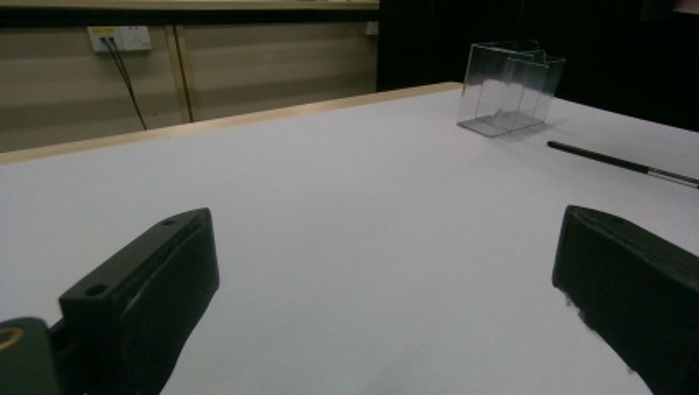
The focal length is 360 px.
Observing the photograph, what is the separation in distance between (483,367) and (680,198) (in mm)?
300

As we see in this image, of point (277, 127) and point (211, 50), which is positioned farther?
point (211, 50)

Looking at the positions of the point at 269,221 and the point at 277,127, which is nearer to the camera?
the point at 269,221

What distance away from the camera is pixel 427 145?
16.20 inches

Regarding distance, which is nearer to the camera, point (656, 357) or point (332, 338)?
point (656, 357)

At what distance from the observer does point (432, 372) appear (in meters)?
0.171

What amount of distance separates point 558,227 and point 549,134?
234 mm

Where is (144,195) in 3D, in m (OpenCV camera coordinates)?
(-0.171, -0.002, 0.294)

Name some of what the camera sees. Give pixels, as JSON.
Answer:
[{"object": "clear box", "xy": [510, 89]}]

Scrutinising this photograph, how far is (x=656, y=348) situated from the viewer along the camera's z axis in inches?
2.59

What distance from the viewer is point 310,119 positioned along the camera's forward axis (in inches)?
18.37

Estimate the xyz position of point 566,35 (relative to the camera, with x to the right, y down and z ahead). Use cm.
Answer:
(61.8, -46.6, 101.5)

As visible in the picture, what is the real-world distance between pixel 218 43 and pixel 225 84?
0.164 metres

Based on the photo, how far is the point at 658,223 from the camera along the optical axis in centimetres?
29.4

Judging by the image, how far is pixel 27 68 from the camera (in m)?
1.093

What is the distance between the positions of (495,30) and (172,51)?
117.1 cm

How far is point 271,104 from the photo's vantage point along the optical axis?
1677 millimetres

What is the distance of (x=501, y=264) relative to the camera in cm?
24.0
